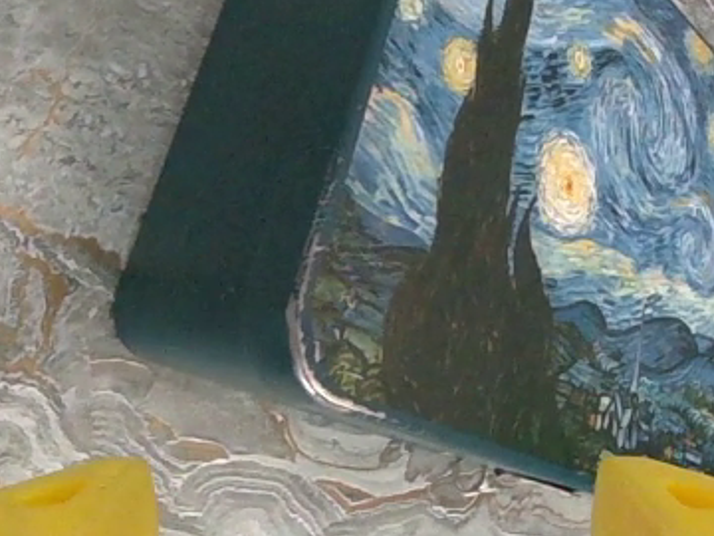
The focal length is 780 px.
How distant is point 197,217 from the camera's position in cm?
16.1

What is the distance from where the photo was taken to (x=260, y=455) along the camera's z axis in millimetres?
207

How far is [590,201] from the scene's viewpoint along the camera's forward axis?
175 millimetres

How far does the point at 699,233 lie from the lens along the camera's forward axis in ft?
0.68

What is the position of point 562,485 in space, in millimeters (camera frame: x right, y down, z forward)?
(44, 46, 170)

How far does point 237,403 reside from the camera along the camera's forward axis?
20.2cm

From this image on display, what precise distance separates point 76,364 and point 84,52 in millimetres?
71

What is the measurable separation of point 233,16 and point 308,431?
0.11 metres

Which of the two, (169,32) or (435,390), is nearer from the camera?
(435,390)

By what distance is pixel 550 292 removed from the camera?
164 mm

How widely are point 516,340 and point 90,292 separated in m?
0.10

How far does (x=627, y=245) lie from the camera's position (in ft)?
0.61

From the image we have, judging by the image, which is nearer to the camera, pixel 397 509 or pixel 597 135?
pixel 597 135

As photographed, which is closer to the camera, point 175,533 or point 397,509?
point 175,533

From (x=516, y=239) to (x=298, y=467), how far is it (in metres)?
0.10

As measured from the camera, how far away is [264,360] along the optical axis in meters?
0.13

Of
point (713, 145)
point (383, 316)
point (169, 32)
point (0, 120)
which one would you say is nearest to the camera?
point (383, 316)

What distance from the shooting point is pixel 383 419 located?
0.13 meters

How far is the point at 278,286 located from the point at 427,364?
31 mm

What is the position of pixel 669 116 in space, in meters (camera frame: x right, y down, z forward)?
(0.082, -0.040, 0.200)

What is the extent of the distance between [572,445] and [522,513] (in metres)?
0.12

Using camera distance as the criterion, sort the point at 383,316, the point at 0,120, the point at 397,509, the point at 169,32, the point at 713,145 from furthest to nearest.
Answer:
the point at 397,509
the point at 713,145
the point at 169,32
the point at 0,120
the point at 383,316

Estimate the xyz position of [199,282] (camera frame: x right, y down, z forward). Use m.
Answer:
(-0.030, 0.003, 0.150)
